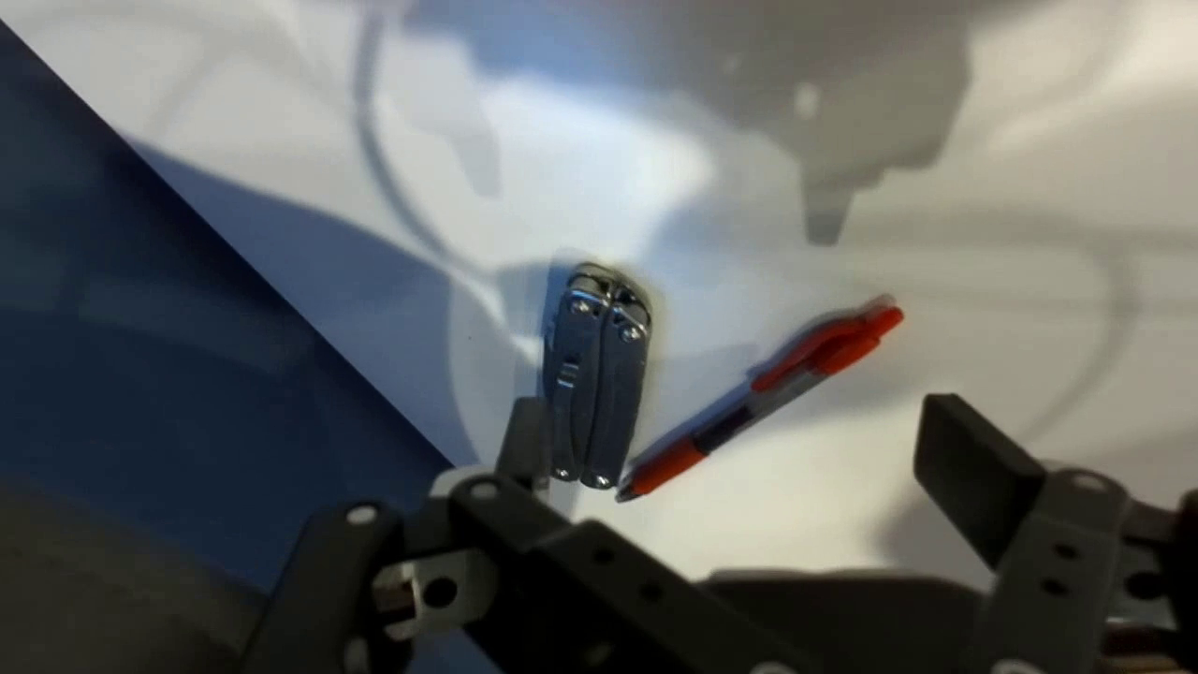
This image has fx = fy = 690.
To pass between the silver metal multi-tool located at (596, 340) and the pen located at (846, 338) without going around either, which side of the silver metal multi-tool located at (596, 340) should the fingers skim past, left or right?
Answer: Right.
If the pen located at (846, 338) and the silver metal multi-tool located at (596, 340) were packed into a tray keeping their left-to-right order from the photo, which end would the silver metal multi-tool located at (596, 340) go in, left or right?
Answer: Left.
